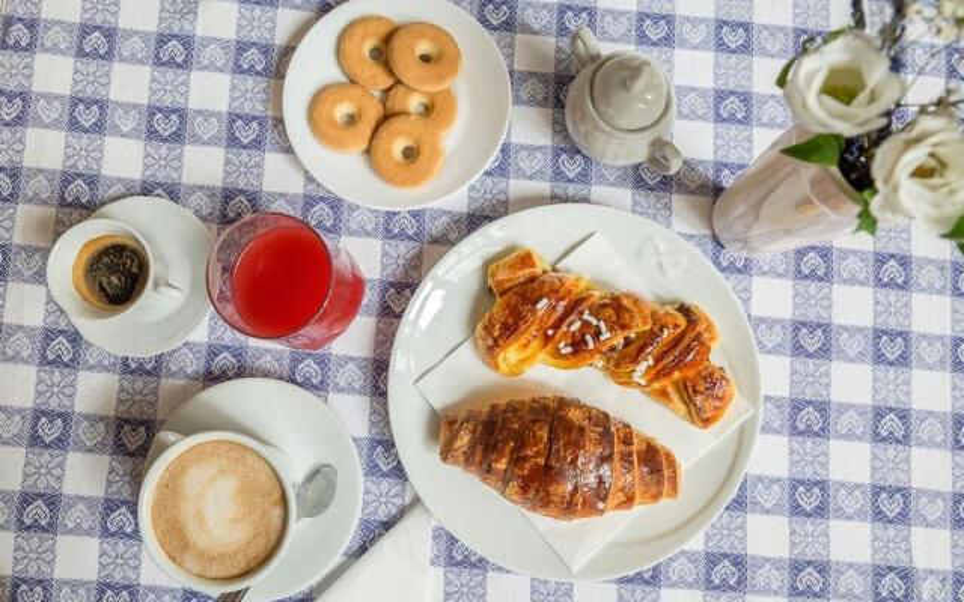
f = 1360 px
<question>What's the camera depth reading for the cappuccino cup at 217,509, in m?</question>
<answer>~0.920 m</answer>
<question>Let me know the depth of the white ceramic plate at 458,319. Measure in m.</question>
<answer>~1.003 m</answer>
<question>Judging from the image, how far is the white paper napkin at 585,387 from the cappuccino cup at 217,509, in m?</question>
<answer>~0.279 m</answer>
<question>Does the cappuccino cup at 217,509 fit in 0.066 m of space side to side? Return a boolean.</question>
<answer>false</answer>
<question>Can you estimate how wide the espresso saucer at 178,264 actually is, in m?</question>
<answer>~0.113 m</answer>
<question>Quick check: the white ceramic plate at 458,319 wider than 0.4 m? Return a boolean.</question>
<answer>false</answer>
